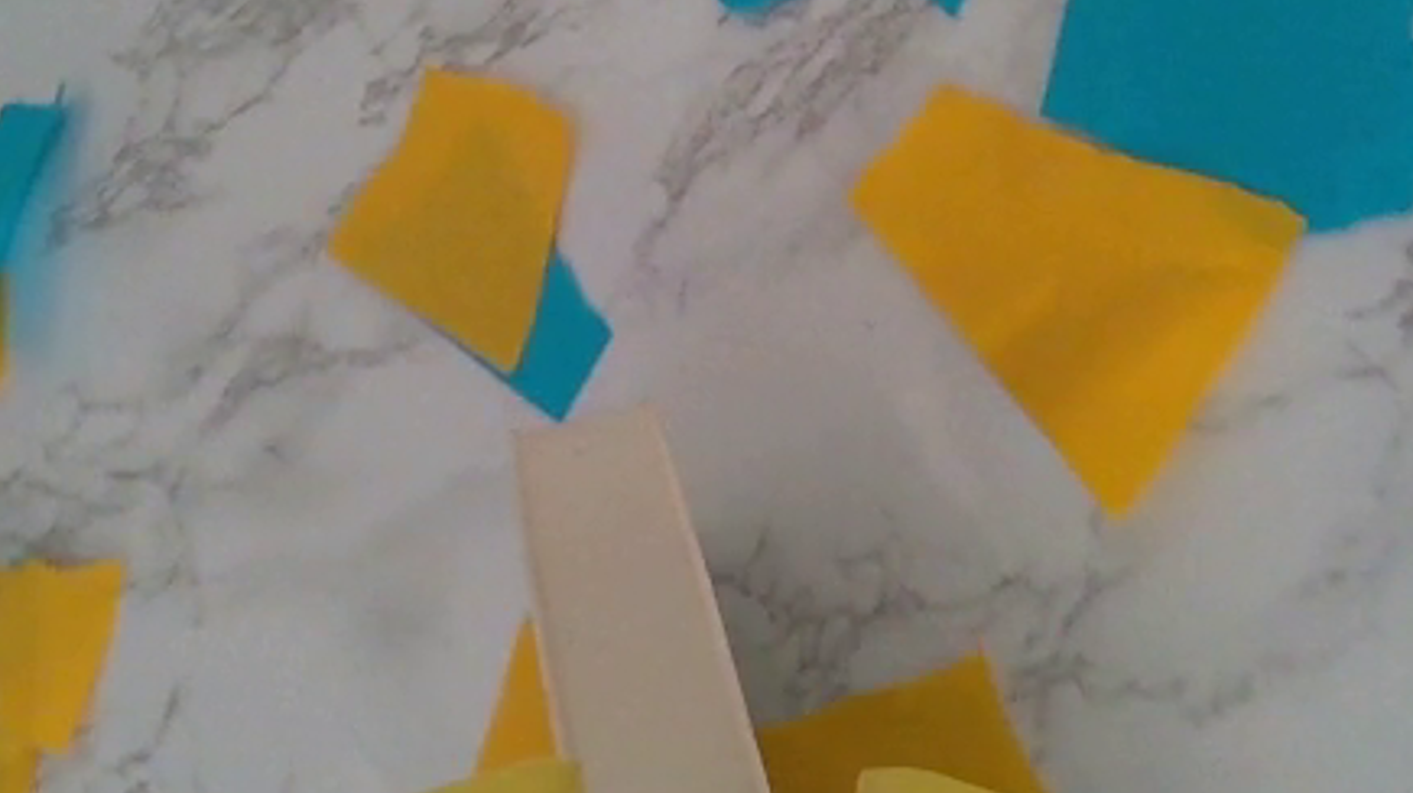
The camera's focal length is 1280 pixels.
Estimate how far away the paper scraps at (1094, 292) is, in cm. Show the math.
True size ≈ 7.2 cm
Opposite edges: (882, 156), (1221, 374)
Size in the image = √((1221 − 882)² + (374 − 156)²) = 403 px
Distance from the camera = focal length × true size ÷ size in the image = 1280 × 7.2 ÷ 403 = 22.9 cm
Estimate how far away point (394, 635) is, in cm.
27.1
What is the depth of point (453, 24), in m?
0.30
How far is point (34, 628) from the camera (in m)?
0.32
